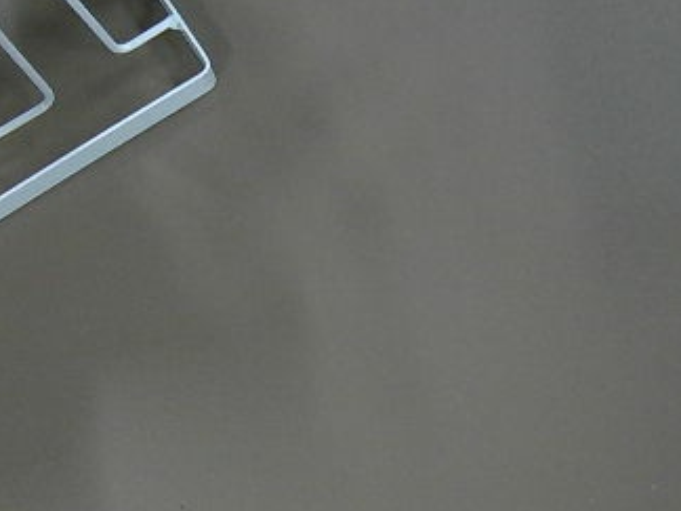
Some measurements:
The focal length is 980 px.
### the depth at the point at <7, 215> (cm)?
38.1

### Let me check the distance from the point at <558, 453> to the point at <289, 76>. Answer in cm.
17.8

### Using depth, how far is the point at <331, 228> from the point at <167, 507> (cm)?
11.9

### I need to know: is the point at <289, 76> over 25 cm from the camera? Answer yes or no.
Yes.

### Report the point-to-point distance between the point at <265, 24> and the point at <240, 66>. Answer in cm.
2.0

